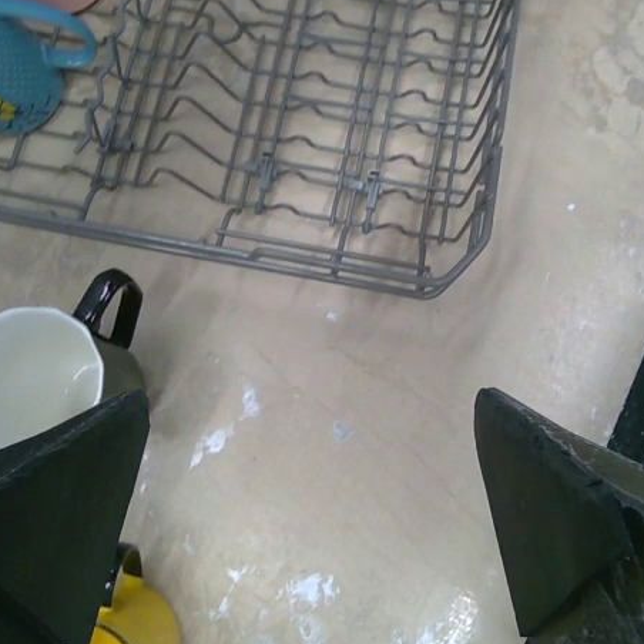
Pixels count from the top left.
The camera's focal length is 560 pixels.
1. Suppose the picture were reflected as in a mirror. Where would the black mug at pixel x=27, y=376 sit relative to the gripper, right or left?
right
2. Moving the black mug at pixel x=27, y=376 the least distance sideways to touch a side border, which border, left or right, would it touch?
left
